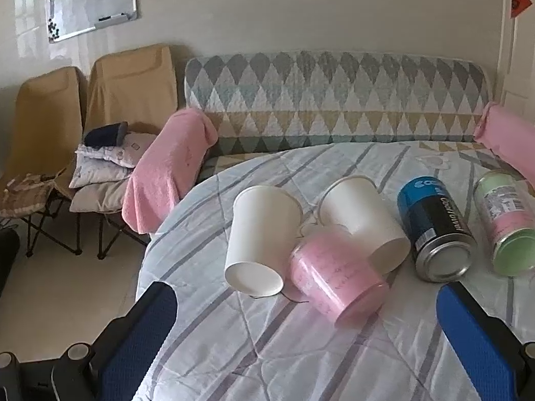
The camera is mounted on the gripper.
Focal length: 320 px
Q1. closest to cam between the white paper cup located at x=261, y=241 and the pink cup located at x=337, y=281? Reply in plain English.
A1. The pink cup sits closer.

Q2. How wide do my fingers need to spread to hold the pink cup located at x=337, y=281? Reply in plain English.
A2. 57 millimetres, roughly.

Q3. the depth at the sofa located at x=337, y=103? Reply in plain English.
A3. Somewhere near 1371 millimetres.

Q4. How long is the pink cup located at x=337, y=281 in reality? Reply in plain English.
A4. Best guess, 82 millimetres.

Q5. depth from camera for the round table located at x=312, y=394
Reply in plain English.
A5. Roughly 188 millimetres from the viewpoint.

